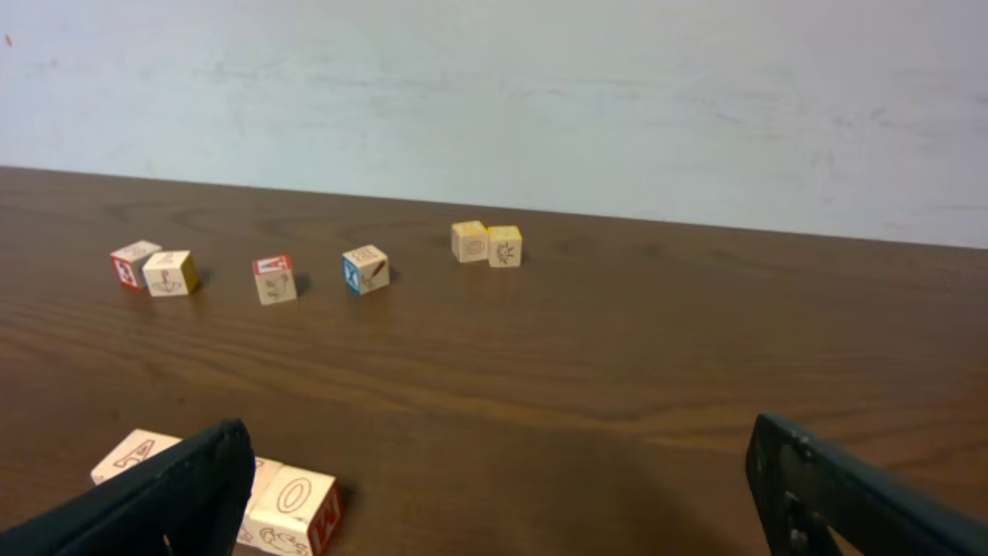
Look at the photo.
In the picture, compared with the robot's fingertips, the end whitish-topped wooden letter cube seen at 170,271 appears higher.
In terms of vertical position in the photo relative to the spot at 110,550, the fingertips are further up.
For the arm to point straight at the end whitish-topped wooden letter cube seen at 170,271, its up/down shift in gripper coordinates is 4 inches down.
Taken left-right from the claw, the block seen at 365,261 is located 4 inches left.
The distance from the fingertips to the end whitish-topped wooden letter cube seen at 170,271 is 17 inches.
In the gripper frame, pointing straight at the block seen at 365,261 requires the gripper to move down.
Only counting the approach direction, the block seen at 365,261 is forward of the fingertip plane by 13 inches.
